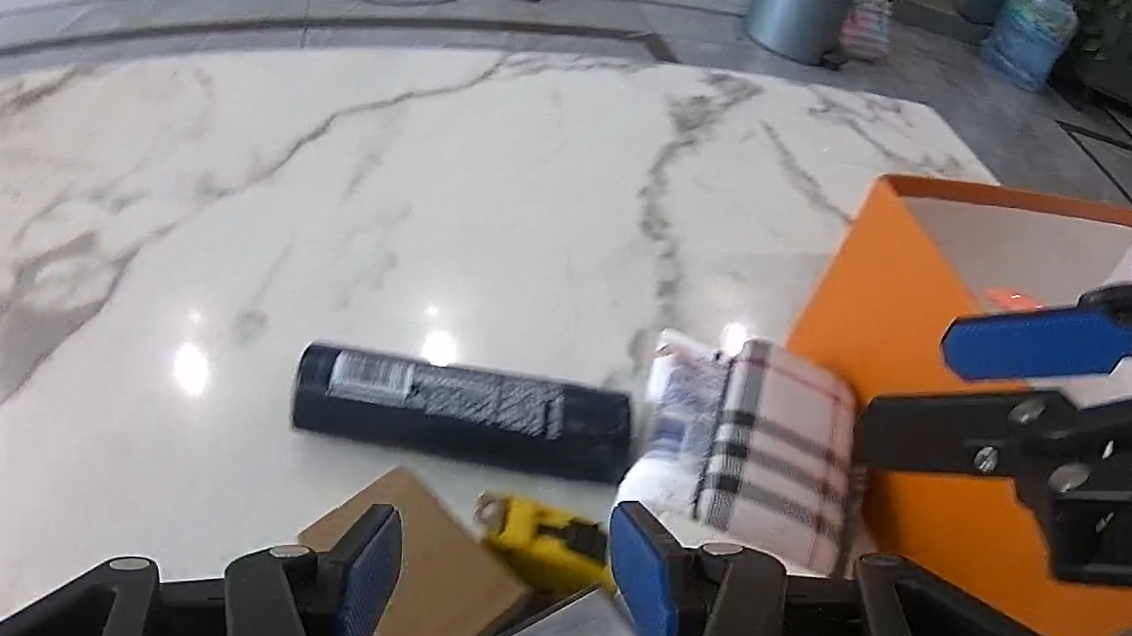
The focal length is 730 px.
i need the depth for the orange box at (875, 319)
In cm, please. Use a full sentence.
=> In camera coordinates, the orange box at (875, 319) has a depth of 29.1 cm.
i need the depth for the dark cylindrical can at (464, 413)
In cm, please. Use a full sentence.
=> In camera coordinates, the dark cylindrical can at (464, 413) has a depth of 27.7 cm.
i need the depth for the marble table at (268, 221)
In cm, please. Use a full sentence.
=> In camera coordinates, the marble table at (268, 221) has a depth of 37.2 cm.
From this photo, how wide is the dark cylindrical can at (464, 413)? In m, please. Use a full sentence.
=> To grasp the dark cylindrical can at (464, 413), the gripper must open about 0.037 m.
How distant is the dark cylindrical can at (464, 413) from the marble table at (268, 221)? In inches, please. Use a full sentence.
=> The marble table at (268, 221) and the dark cylindrical can at (464, 413) are 6.8 in apart.
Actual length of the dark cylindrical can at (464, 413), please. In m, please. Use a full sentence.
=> In the real world, the longest dimension of the dark cylindrical can at (464, 413) is about 0.133 m.
